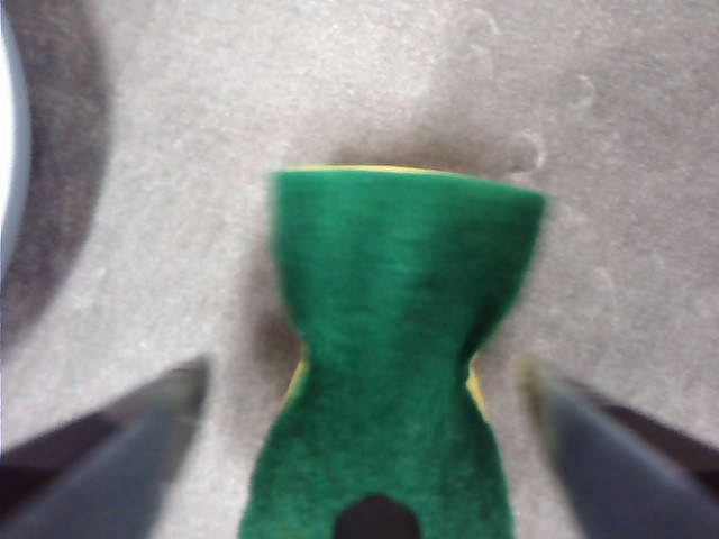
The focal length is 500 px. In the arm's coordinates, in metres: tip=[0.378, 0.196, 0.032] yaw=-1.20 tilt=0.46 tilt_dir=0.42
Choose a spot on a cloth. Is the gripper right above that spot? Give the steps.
Cloth: pixel (399, 292)
Where the gripper would land: (367, 365)
Error right in the image ≈ 0.007 m
Error up in the image ≈ 0.019 m
Image right, in the arm's axes = (cos(yaw), sin(yaw)) = (cos(-1.20), sin(-1.20)) = (0.362, -0.932)
Image up, in the arm's axes = (-sin(yaw), cos(yaw)) = (0.932, 0.362)
Move = error right × image right + error up × image up = 0.007 × (0.362, -0.932) + 0.019 × (0.932, 0.362) = (0.020, 0.000) m
Target = tip + move = (0.378, 0.196) + (0.020, 0.000) = (0.398, 0.196) m
Distance to move = √(0.020² + 0.000²) = 0.02000 m
Lined up (within 0.02 m)? 0.02000 ≥ 0.02, so no
